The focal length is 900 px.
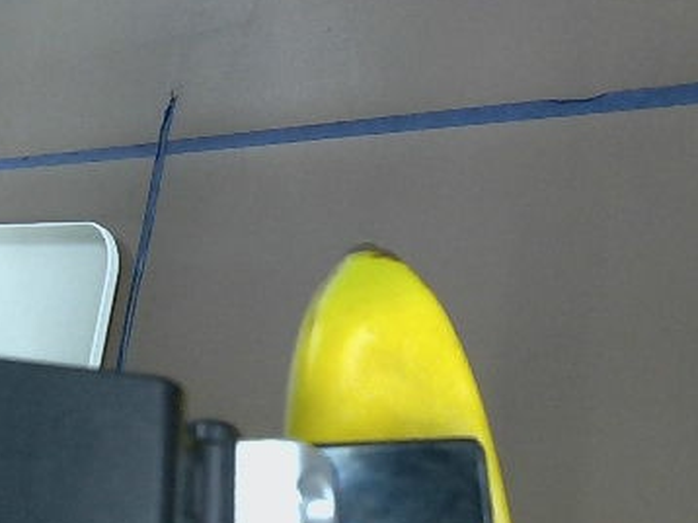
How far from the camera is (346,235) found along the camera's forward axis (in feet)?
1.674

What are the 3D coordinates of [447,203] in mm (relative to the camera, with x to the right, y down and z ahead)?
(51, -30, 475)

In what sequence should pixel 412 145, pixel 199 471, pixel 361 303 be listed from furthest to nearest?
pixel 412 145, pixel 361 303, pixel 199 471

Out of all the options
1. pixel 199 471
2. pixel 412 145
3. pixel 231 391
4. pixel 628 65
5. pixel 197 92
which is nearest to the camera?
pixel 199 471

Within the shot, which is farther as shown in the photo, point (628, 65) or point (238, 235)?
point (238, 235)

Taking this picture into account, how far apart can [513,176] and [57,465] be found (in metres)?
0.374

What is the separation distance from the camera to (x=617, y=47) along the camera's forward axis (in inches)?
17.29

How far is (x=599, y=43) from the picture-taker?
445mm

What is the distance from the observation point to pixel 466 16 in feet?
1.632

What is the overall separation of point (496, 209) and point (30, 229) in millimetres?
392

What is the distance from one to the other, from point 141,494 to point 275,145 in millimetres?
464

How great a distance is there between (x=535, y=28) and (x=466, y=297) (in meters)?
0.142

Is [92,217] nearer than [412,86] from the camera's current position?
No

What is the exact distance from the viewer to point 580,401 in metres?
0.405

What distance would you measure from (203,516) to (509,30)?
15.88 inches

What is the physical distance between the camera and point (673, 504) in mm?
369

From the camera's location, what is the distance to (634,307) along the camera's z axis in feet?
1.317

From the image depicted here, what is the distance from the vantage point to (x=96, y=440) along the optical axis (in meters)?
0.110

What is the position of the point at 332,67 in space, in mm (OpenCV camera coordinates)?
(-10, -115, 548)

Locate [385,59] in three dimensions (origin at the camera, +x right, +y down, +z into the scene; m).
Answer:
(0.021, -0.115, 0.526)

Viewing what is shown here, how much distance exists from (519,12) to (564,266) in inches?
5.55

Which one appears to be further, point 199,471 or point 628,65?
point 628,65

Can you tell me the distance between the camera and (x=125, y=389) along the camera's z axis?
0.371 ft
